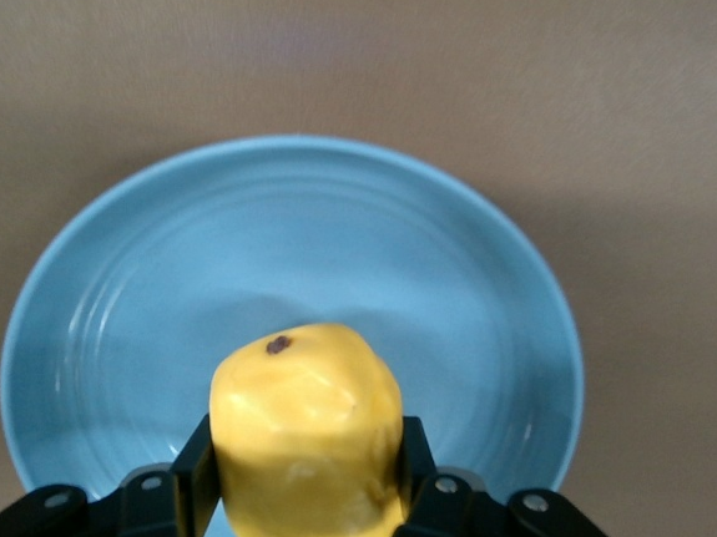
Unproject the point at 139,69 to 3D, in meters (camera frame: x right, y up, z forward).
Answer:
(-0.069, 0.063, 0.149)

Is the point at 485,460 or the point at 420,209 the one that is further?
the point at 485,460

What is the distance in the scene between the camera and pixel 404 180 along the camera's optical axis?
0.149 meters

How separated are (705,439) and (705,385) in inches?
1.02

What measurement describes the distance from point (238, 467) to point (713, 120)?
0.627ft

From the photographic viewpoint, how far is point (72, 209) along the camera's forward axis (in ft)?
0.528

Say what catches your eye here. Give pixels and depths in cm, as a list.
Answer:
- lumpy yellow potato (307, 444): 12.8 cm

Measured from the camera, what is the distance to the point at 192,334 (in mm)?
169

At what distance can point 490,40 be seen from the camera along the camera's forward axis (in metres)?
0.154

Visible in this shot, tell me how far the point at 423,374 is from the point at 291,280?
6.0 cm

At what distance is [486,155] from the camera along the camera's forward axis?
0.541 feet

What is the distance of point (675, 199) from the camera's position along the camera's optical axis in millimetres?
174

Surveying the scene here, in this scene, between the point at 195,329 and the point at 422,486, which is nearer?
the point at 422,486

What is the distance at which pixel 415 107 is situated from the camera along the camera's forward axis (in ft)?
0.521

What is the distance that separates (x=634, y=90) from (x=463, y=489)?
13.9cm

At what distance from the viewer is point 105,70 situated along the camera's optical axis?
5.86 inches

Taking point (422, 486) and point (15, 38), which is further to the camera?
point (15, 38)

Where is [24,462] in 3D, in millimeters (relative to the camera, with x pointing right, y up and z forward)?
(-115, -67, 162)
